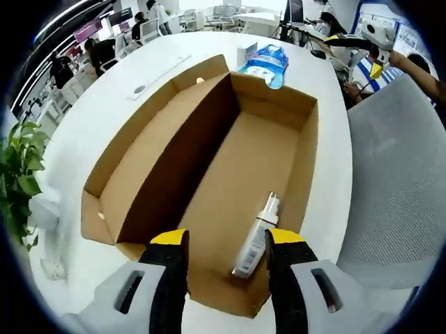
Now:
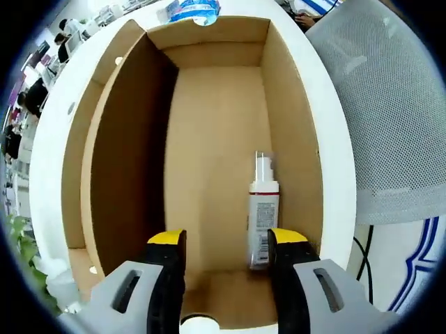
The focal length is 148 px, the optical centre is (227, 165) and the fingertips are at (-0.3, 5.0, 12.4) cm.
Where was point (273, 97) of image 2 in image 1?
[298, 159]
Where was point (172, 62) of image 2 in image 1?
[238, 103]
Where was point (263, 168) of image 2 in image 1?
[272, 205]
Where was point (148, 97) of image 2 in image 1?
[214, 122]
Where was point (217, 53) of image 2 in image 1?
[273, 111]
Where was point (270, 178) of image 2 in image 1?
[274, 213]
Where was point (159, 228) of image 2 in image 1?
[171, 226]
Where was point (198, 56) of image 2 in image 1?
[259, 107]
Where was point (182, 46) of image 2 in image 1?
[251, 96]
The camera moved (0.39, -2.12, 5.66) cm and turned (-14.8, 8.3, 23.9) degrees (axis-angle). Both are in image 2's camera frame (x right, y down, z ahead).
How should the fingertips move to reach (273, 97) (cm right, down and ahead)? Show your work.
Match in image 1: (298, 159)
Lens distortion: too large to triangulate
Estimated depth ≈ 14.5 cm
Right of the camera ≈ 5.0 cm
Down from the camera ≈ -7.5 cm
From the fingertips = (right, down, depth) - fingertips = (5.0, -7.5, 14.5) - (-0.3, 5.0, 12.4) = (5.3, -12.5, 2.1) cm
Is that point where the fingertips would close? no
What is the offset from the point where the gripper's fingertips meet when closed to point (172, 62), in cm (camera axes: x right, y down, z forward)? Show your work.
Match in image 1: (238, 103)
Lens distortion: too large to triangulate
Estimated depth ≈ 16.2 cm
Right of the camera ≈ -7.9 cm
Down from the camera ≈ -14.8 cm
From the fingertips = (right, down, depth) - fingertips = (-7.9, -14.8, 16.2) - (-0.3, 5.0, 12.4) = (-7.6, -19.8, 3.8) cm
Is that point where the fingertips would close? no
